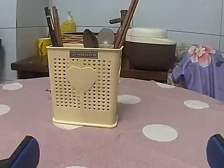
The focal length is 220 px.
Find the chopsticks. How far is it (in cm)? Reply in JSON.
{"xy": [127, 20], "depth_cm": 43.2}
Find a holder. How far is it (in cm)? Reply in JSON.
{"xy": [84, 85], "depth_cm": 40.5}
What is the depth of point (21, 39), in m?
1.138
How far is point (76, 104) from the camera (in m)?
0.418
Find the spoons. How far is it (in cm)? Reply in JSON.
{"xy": [107, 37], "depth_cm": 44.4}
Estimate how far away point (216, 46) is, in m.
1.374
